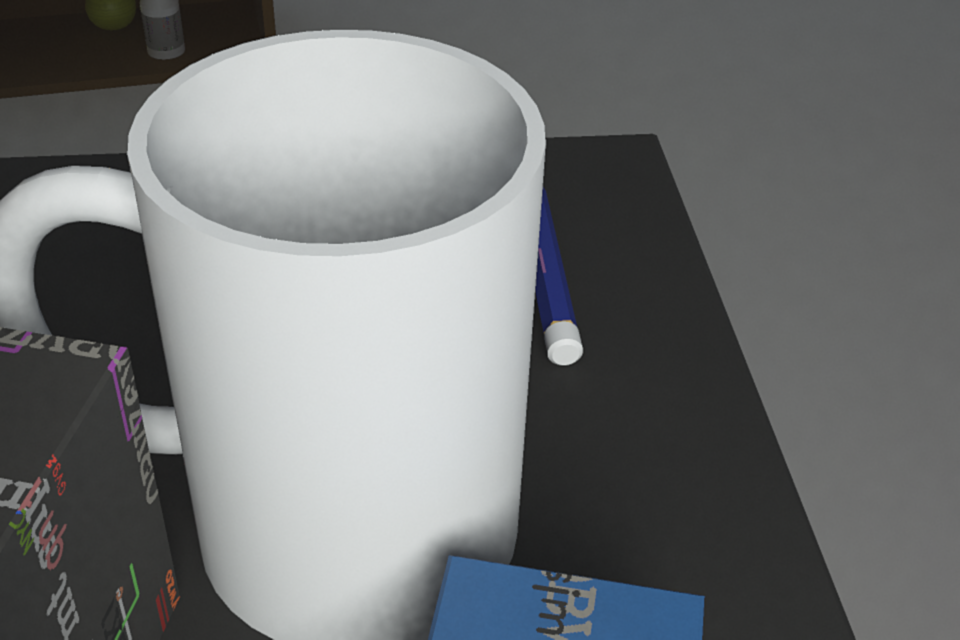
The depth of the mug seen at x=328, y=349 is twenty centimetres.
The distance from the camera to the point at x=340, y=213 comes out to twenty-six centimetres.
From the lens, the pencil seen at x=554, y=295 is about thirty-three centimetres away.
